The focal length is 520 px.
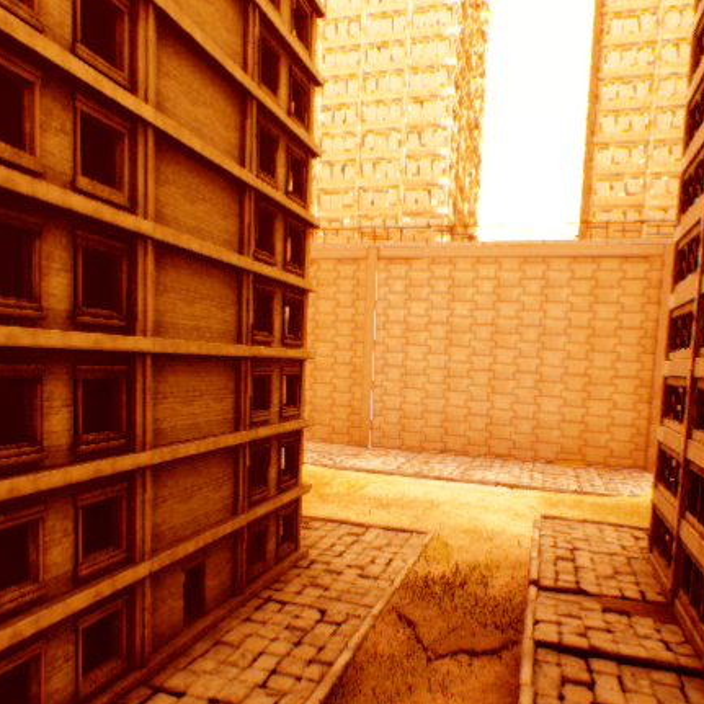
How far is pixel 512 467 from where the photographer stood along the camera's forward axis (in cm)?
4029

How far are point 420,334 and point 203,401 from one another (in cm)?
3210

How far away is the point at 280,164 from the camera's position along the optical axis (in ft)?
72.6

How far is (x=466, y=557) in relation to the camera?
2444cm

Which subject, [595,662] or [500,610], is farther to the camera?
[500,610]

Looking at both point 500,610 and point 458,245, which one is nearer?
point 500,610

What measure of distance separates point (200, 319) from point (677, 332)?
20352 mm

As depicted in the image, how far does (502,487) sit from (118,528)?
26482 millimetres

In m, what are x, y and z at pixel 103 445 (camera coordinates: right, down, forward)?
(-6.17, 2.44, 13.70)

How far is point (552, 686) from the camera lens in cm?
1304

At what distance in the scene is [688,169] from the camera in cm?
2211

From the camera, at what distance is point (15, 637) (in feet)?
36.6

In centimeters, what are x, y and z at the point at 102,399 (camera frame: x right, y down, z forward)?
(-691, 144, 1539)

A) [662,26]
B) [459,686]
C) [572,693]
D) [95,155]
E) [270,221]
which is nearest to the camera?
[572,693]

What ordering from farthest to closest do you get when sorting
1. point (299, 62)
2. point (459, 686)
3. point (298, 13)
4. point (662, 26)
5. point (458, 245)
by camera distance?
point (662, 26) → point (458, 245) → point (298, 13) → point (299, 62) → point (459, 686)

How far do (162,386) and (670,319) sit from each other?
70.2 feet

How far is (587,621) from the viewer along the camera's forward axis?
1659cm

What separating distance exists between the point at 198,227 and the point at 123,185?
3065 mm

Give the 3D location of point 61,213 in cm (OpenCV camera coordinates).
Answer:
(-644, -301, 1289)

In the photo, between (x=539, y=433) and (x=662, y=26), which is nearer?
(x=539, y=433)

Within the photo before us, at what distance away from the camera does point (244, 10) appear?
1967 centimetres

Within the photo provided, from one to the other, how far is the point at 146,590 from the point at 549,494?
26.4m

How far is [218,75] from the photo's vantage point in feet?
60.1
